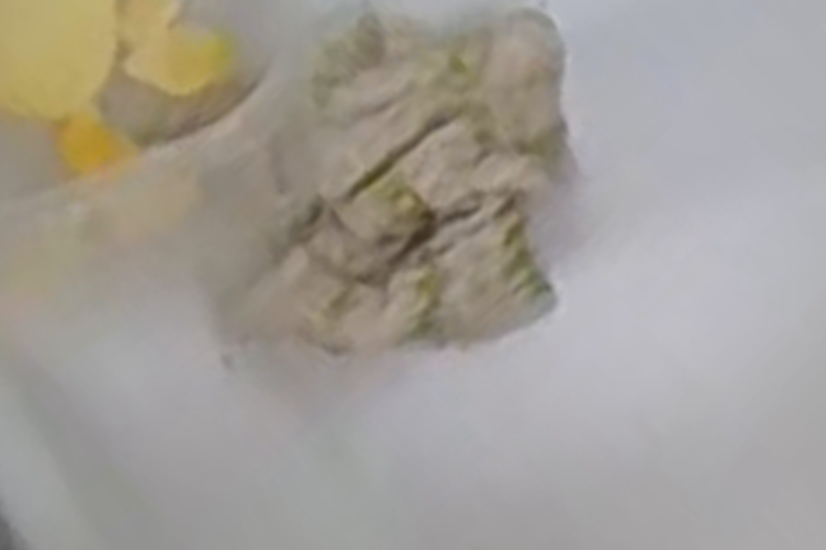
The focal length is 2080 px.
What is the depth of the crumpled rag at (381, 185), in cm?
50.5
